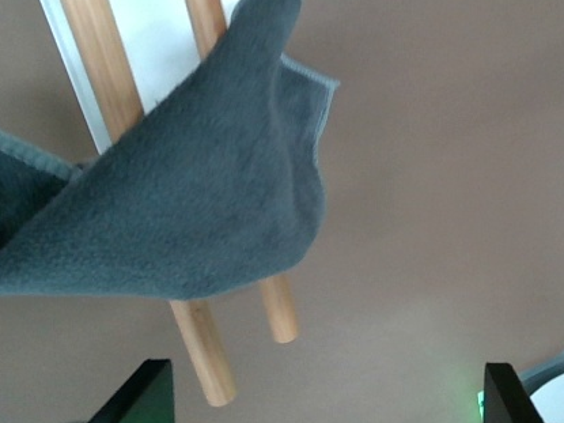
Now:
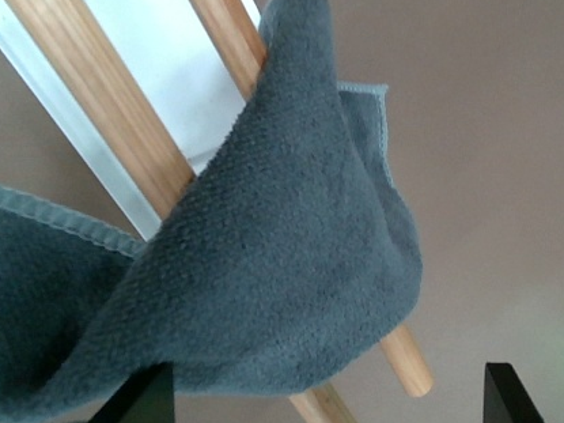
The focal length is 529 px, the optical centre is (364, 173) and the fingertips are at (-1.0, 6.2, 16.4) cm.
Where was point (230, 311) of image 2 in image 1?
[137, 231]
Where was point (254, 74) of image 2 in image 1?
[210, 50]
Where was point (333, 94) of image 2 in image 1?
[266, 83]
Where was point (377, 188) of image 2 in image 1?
[296, 164]
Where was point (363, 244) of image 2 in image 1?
[259, 204]
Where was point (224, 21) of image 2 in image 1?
[201, 1]
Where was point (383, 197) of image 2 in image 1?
[302, 173]
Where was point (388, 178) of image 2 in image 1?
[313, 159]
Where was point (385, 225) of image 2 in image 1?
[291, 195]
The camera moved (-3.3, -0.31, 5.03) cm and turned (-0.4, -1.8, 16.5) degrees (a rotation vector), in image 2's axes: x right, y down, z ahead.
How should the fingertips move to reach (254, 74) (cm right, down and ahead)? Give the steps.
In image 1: (210, 50)
Lens distortion: small
With the camera's turn undone = (210, 50) rotated by (0.4, 1.8, -16.5) degrees = (199, 93)
Disparity in x = 199 - 254 = -55 px
Pixels from centre = 199 - 364 = -165 px
Depth = (focal length · move right - pixels from centre · move ahead) / disparity = (529 · (-3.3) - (-165) · 5.03) / (-55) = (-1745.7 - (-829.95)) / (-55) = -915.75 / (-55) = 16.6 cm
Right of the camera = (x - centre x) · depth / focal length = (254 - 364) · 16.6 / 529 = -3.5 cm
Down from the camera = (y - centre y) · depth / focal length = (74 - 173) · 16.6 / 529 = -3.1 cm
Offset = (right, down, depth) - fingertips = (-3.5, -3.1, 16.6) - (-1.0, 6.2, 16.4) = (-2.5, -9.3, 0.2) cm
Between the fingers? no
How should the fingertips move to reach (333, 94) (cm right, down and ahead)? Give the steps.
In image 1: (266, 83)
Lens distortion: small
With the camera's turn undone = (266, 83) rotated by (0.4, 1.8, -16.5) degrees = (261, 109)
Disparity in x = 261 - 333 = -72 px
Pixels from centre = 261 - 364 = -103 px
Depth = (focal length · move right - pixels from centre · move ahead) / disparity = (529 · (-3.3) - (-103) · 5.03) / (-72) = (-1745.7 - (-518.09)) / (-72) = -1227.61 / (-72) = 17.1 cm
Right of the camera = (x - centre x) · depth / focal length = (333 - 364) · 17.1 / 529 = -1.0 cm
Down from the camera = (y - centre y) · depth / focal length = (94 - 173) · 17.1 / 529 = -2.6 cm
Offset = (right, down, depth) - fingertips = (-1.0, -2.6, 17.1) - (-1.0, 6.2, 16.4) = (0.0, -8.8, 0.7) cm
Between the fingers? no
